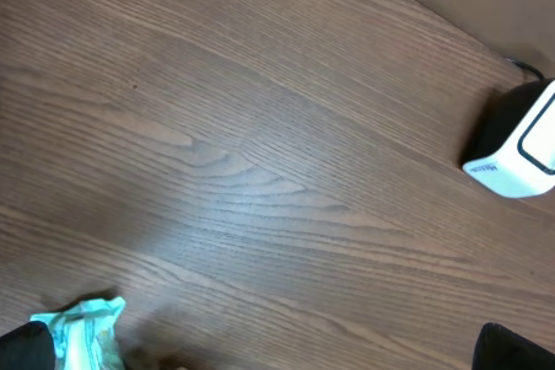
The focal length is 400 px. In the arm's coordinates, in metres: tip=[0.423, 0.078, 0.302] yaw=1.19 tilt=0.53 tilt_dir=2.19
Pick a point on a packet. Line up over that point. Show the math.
Packet: pixel (84, 349)
Where the gripper would land: (161, 232)
Error right in the picture ≈ -0.067 m
Error up in the picture ≈ -0.096 m
Picture right, in the arm's axes = (cos(yaw), sin(yaw)) = (cos(1.19), sin(1.19)) = (0.372, 0.928)
Picture up, in the arm's axes = (-sin(yaw), cos(yaw)) = (-0.928, 0.372)
Move = error right × picture right + error up × picture up = -0.067 × (0.372, 0.928) + (-0.096) × (-0.928, 0.372) = (0.064, -0.098) m
Target = tip + move = (0.423, 0.078) + (0.064, -0.098) = (0.487, -0.020) m
Distance to move = √(0.064² + (-0.098)²) = 0.117 m
Lined up before moving (within 0.02 m)? 0.117 ≥ 0.02, so no
